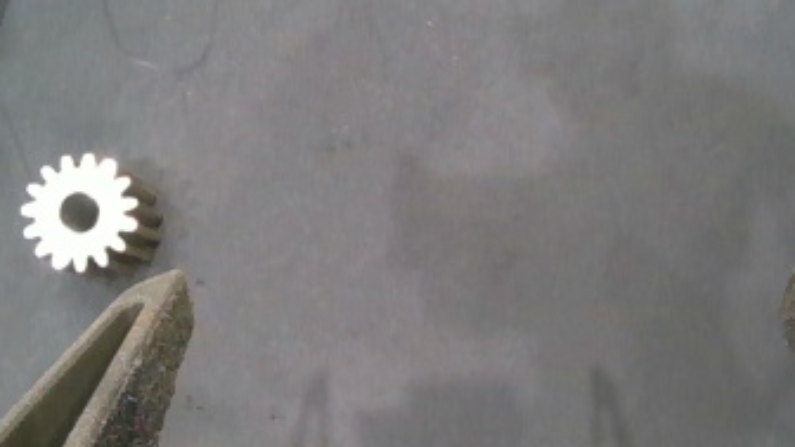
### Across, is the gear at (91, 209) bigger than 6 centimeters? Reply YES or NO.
NO

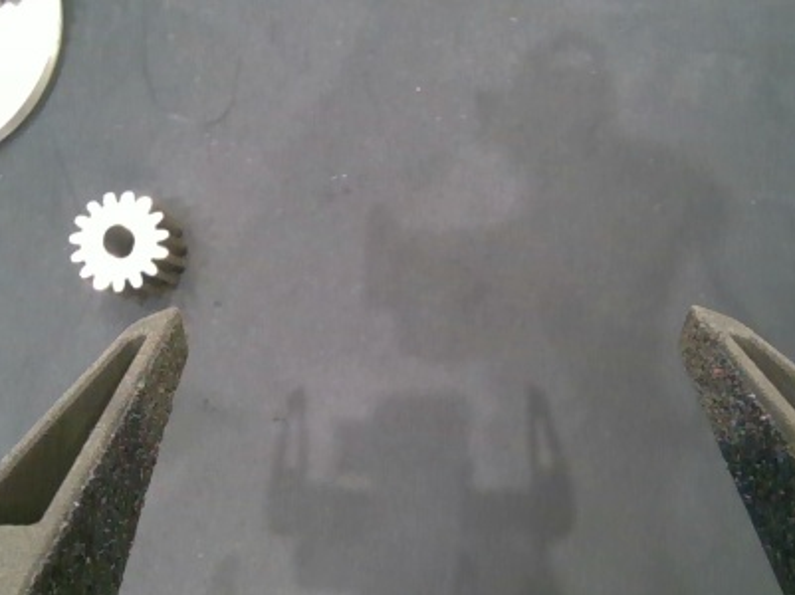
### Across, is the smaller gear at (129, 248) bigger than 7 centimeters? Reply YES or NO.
NO

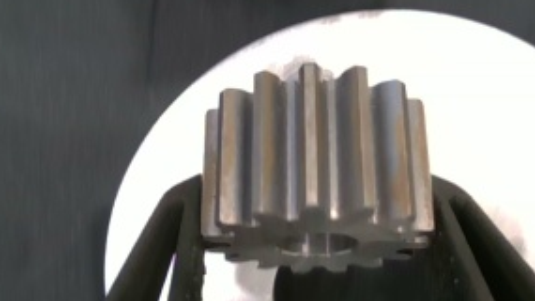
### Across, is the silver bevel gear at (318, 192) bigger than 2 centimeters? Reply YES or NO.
YES

